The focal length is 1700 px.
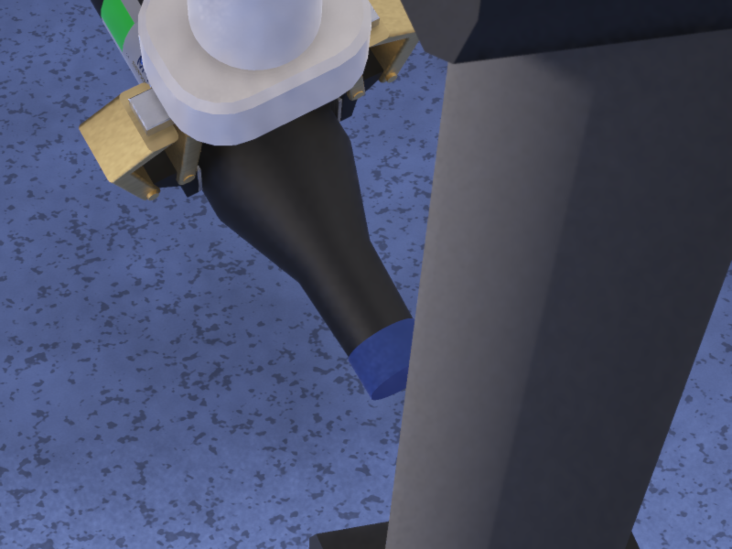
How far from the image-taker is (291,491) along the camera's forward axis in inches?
25.32

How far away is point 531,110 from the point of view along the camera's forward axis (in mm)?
220

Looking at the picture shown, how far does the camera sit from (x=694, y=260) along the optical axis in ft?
0.791

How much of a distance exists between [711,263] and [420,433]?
7.4 cm

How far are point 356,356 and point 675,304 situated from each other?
1.265 feet

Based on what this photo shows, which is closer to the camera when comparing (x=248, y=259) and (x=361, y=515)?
(x=361, y=515)

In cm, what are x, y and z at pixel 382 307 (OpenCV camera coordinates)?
(0.6, 1.2, 63.1)

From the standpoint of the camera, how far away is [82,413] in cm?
67.7

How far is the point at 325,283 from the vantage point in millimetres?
636

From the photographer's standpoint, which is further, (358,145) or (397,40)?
(358,145)

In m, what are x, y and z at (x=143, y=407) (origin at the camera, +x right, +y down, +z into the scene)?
(-0.089, 0.053, 0.679)

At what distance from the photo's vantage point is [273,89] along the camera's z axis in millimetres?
573

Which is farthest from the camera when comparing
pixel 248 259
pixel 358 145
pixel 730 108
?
pixel 358 145

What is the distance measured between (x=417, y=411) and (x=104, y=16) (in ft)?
1.367

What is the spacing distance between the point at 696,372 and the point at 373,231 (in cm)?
16.3

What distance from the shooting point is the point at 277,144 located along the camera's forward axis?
63.5 centimetres

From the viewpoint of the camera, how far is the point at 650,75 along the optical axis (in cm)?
20.7

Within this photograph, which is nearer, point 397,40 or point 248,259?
point 397,40

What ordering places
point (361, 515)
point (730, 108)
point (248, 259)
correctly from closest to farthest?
point (730, 108) → point (361, 515) → point (248, 259)

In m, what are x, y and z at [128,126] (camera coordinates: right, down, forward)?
(-0.085, -0.053, 0.606)

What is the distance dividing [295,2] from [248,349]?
8.14 inches

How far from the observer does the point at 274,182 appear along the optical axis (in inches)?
24.99

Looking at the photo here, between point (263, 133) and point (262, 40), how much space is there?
0.165ft
